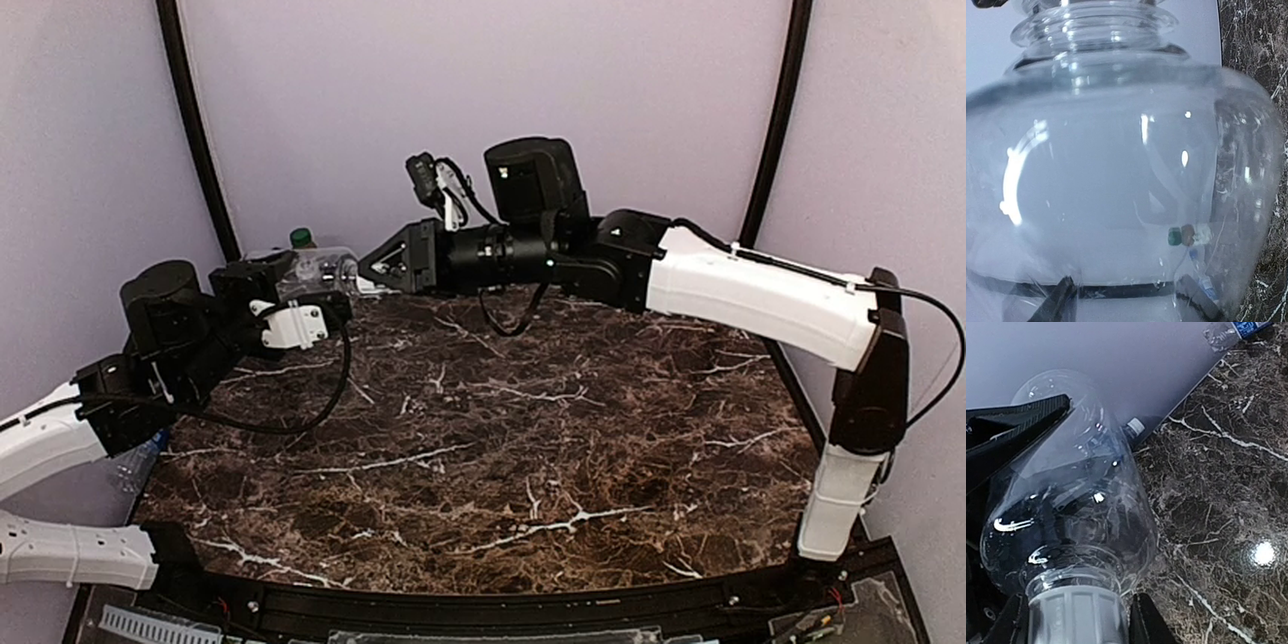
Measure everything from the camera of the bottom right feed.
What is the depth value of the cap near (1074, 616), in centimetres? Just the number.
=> 7.8
